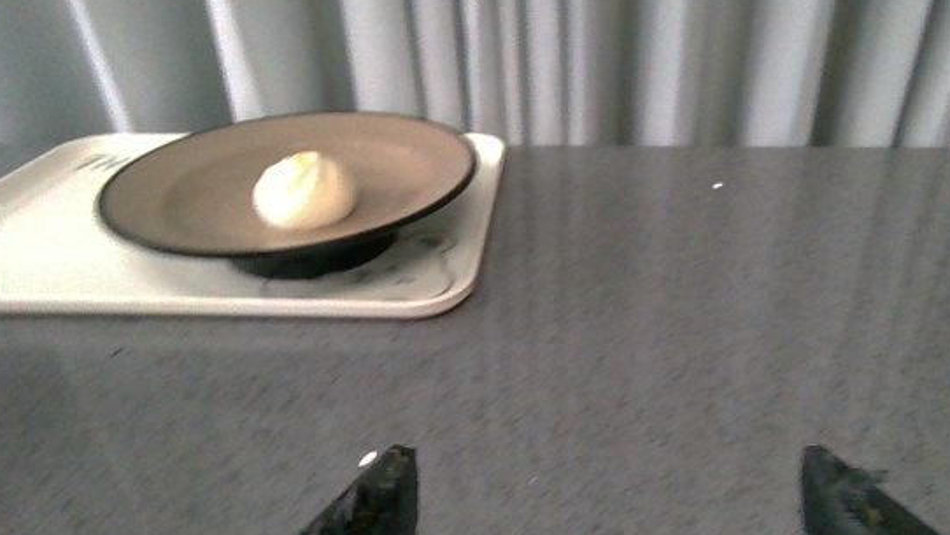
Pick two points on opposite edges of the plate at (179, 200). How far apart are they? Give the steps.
Physical span ≈ 22.2 cm
Edges: (101, 197), (472, 173)
Span in the image = √((472 − 101)² + (197 − 173)²) = 372 px
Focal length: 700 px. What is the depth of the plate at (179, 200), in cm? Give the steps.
Depth = focal length × physical span / span in the image = 700 × 22.2 / 372 = 41.8 cm
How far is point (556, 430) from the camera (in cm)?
31.3
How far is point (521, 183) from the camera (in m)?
0.560
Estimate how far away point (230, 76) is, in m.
0.606
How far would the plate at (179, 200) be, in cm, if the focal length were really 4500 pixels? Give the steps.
Depth = focal length × physical span / span in the image = 4500 × 22.2 / 372 = 268.5 cm
